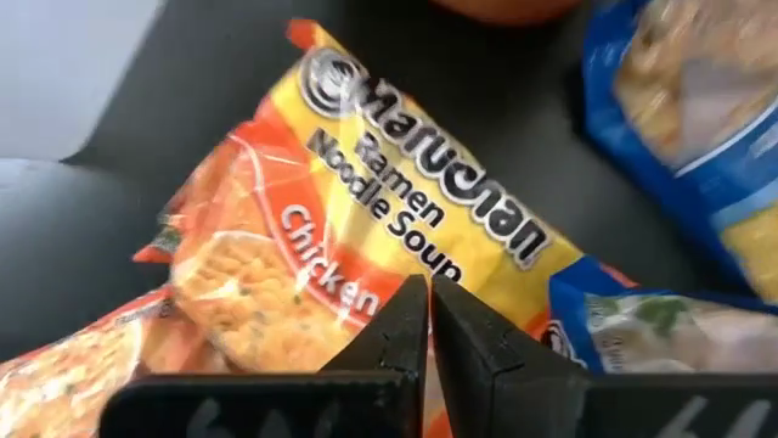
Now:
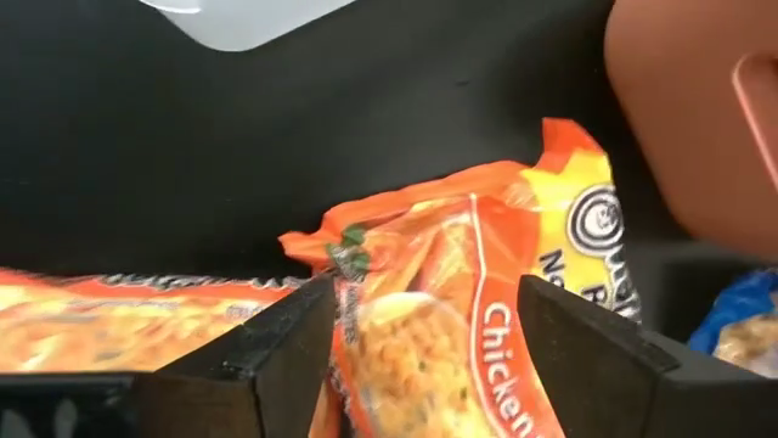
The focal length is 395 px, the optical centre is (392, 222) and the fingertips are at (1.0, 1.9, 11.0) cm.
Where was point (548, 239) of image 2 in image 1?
[300, 125]
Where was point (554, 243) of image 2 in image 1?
[309, 126]
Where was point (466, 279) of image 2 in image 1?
[247, 202]
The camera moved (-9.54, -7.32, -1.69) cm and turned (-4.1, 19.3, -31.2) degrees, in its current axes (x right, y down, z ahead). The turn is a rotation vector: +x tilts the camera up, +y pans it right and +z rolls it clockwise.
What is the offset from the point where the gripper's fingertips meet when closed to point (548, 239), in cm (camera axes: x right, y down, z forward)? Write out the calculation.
Match in image 1: (300, 125)
Lens distortion: small
Corrected for the turn = (300, 125) rotated by (4.1, -19.3, 31.2) degrees = (231, 4)
Disparity in x = 231 - 548 = -317 px
Pixels from centre = 231 - 392 = -161 px
Depth = (focal length * move right - pixels from centre * move ahead) / disparity = (395 * (-9.54) - (-161) * (-1.69)) / (-317) = (-3768.3 - 272.09) / (-317) = -4040.39 / (-317) = 12.7 cm
Right of the camera = (x - centre x) * depth / focal length = (548 - 392) * 12.7 / 395 = 5.0 cm
Down from the camera = (y - centre y) * depth / focal length = (239 - 222) * 12.7 / 395 = 0.5 cm
Offset = (right, down, depth) - fingertips = (5.0, 0.5, 12.7) - (1.0, 1.9, 11.0) = (4.0, -1.4, 1.7) cm
Between the fingers? no
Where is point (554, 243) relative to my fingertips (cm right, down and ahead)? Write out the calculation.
Match in image 1: (309, 126)
Lens distortion: small
Corrected for the turn = (309, 126) rotated by (4.1, -19.3, 31.2) degrees = (240, 12)
Disparity in x = 240 - 554 = -314 px
Pixels from centre = 240 - 392 = -152 px
Depth = (focal length * move right - pixels from centre * move ahead) / disparity = (395 * (-9.54) - (-152) * (-1.69)) / (-314) = (-3768.3 - 256.88) / (-314) = -4025.18 / (-314) = 12.8 cm
Right of the camera = (x - centre x) * depth / focal length = (554 - 392) * 12.8 / 395 = 5.2 cm
Down from the camera = (y - centre y) * depth / focal length = (243 - 222) * 12.8 / 395 = 0.7 cm
Offset = (right, down, depth) - fingertips = (5.2, 0.7, 12.8) - (1.0, 1.9, 11.0) = (4.2, -1.2, 1.8) cm
Between the fingers? no
